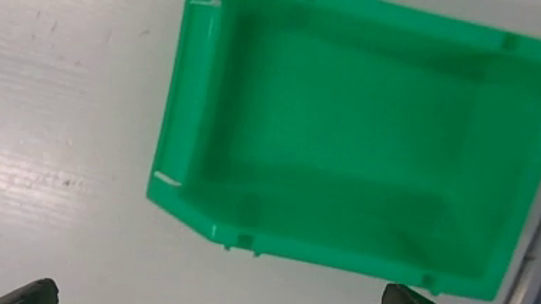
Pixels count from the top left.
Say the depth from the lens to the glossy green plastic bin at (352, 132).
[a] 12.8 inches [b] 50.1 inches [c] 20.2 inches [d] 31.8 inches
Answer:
[a]
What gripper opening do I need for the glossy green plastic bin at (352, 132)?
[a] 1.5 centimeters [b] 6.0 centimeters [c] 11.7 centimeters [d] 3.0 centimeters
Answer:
[c]
